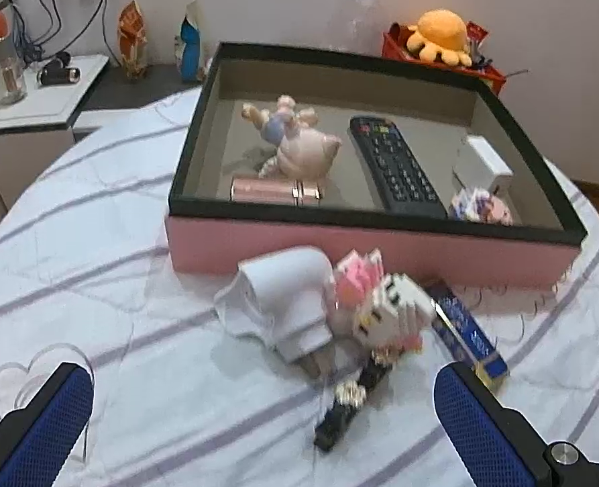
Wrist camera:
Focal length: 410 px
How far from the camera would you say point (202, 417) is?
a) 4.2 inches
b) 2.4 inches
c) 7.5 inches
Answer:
c) 7.5 inches
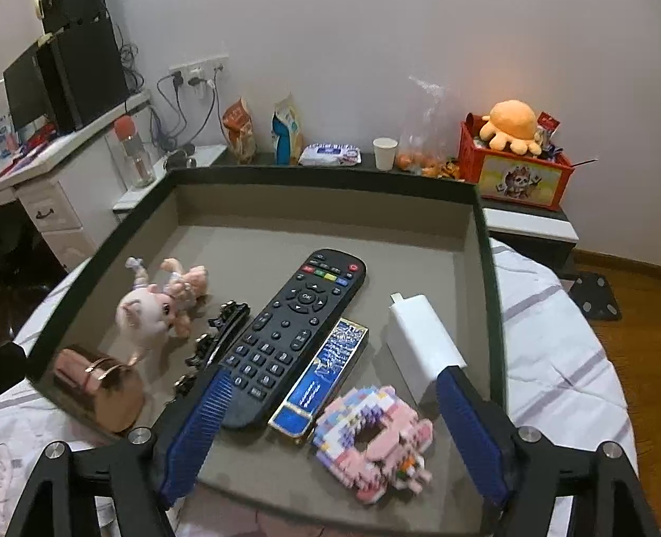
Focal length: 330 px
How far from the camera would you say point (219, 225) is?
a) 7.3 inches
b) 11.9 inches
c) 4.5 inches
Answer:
b) 11.9 inches
